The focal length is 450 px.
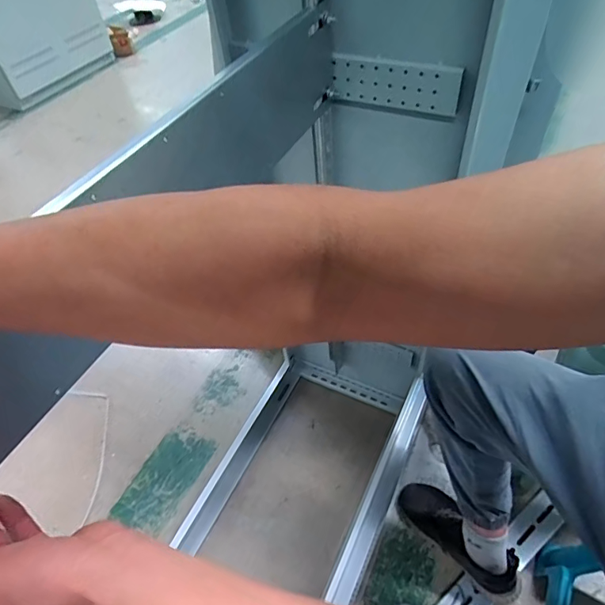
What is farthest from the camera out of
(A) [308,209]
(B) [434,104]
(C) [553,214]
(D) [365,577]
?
(D) [365,577]

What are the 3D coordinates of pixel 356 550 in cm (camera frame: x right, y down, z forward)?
(9.5, 43.6, 78.4)

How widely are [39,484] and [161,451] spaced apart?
28.3 cm

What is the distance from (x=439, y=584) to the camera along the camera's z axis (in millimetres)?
920

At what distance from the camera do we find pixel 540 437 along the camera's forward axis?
590 mm

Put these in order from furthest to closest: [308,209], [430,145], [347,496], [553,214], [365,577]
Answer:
[347,496], [365,577], [430,145], [308,209], [553,214]

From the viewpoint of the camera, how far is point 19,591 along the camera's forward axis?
0.250 metres

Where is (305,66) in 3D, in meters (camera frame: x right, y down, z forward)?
(0.004, -0.304, 0.573)

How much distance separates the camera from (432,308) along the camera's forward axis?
217mm

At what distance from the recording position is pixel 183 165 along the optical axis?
1.512 ft

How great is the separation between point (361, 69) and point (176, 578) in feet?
1.925

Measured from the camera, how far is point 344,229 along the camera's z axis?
22.0 centimetres

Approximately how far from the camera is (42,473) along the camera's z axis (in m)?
1.074

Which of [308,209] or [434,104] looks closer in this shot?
[308,209]

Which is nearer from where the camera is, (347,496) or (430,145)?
(430,145)

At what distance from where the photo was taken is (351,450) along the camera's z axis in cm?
113.1

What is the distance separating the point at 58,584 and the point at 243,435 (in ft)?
2.837

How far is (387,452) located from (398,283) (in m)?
0.768

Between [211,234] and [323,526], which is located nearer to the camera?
[211,234]

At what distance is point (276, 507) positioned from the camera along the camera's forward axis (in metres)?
1.018

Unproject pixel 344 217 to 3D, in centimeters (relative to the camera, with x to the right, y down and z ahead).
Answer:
(2.1, -4.3, 22.3)

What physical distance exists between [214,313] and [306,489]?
93.3 centimetres

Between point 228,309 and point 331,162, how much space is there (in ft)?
1.735
